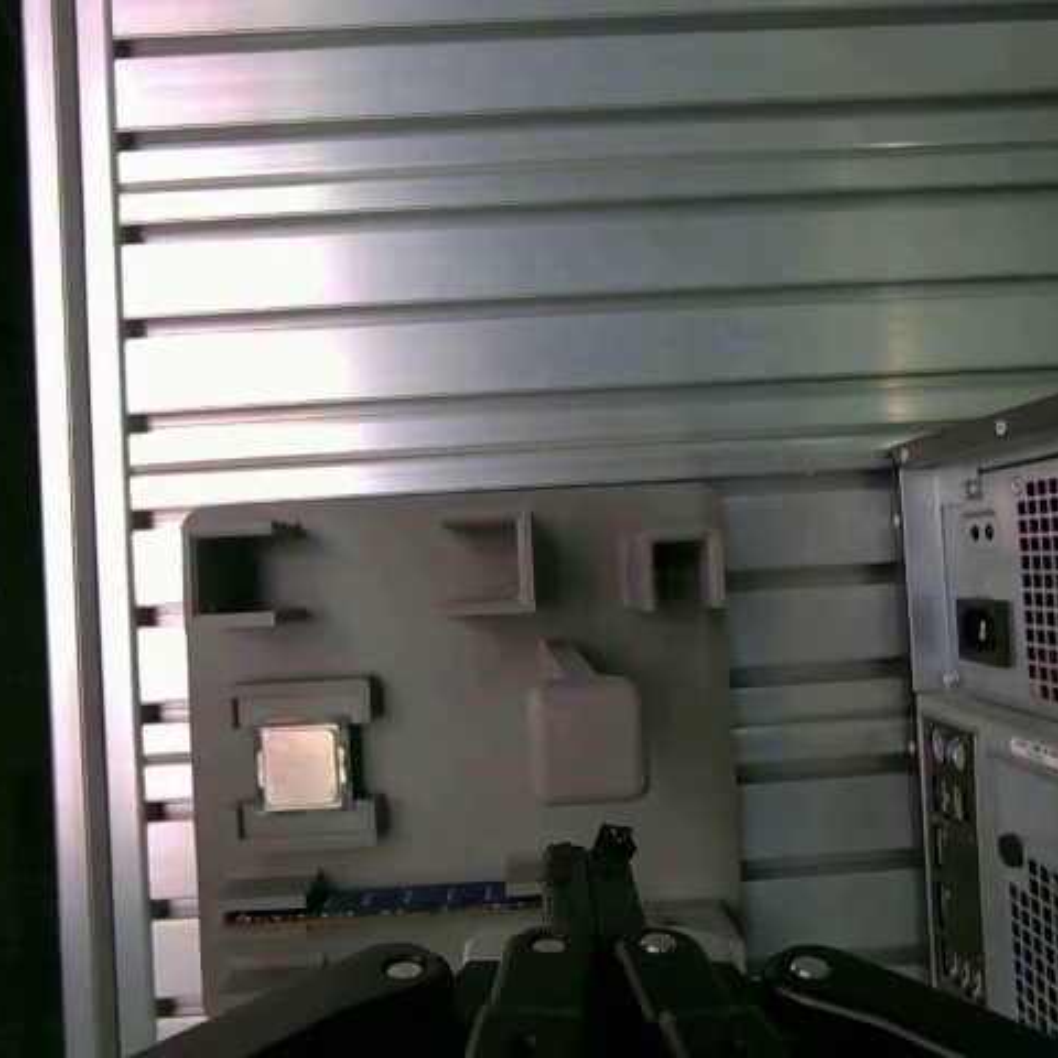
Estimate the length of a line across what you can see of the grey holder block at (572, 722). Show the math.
Real size: about 2.8 cm
Edges: (527, 725), (642, 719)
Size in pixels = sqrt((642 - 527)^2 + (725 - 719)^2) = 115 px
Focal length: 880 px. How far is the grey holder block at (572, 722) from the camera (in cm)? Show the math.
Distance from the camera = focal length * real size / size in pixels = 880 * 2.8 / 115 = 21.4 cm
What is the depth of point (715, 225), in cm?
37.0
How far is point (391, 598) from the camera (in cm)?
35.6
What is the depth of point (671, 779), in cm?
35.6
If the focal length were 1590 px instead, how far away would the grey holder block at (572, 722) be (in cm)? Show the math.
Distance from the camera = focal length * real size / size in pixels = 1590 * 2.8 / 115 = 38.7 cm
